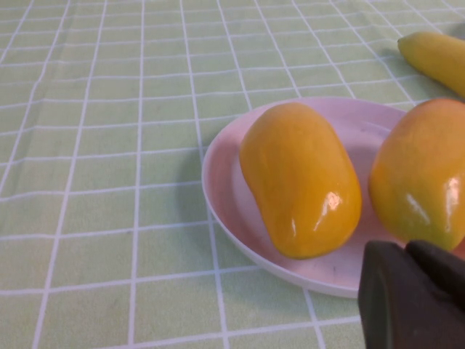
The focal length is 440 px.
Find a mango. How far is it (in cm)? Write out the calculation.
Location: (298, 169)
Opposite edges: (255, 199), (349, 158)
Size in pixels = √((349 − 255)² + (199 − 158)²) = 103 px
Physical size ≈ 6.0 cm
Distance from the camera = focal length × physical size / size in pixels = 440 × 6.0 / 103 = 25.6 cm
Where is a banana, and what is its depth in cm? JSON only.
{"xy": [434, 54], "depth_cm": 41.0}
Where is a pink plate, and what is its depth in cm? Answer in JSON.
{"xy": [362, 123], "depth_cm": 35.7}
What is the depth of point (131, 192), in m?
0.310
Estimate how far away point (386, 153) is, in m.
0.260
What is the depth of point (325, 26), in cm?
52.0
